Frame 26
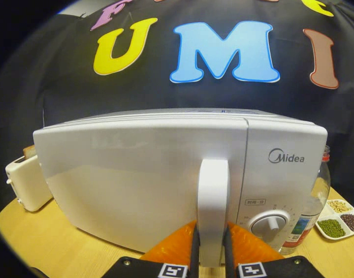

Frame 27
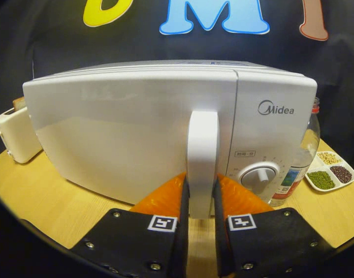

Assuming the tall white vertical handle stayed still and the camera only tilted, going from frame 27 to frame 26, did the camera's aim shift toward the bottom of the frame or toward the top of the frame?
Toward the top of the frame

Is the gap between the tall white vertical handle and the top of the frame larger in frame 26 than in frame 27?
Yes

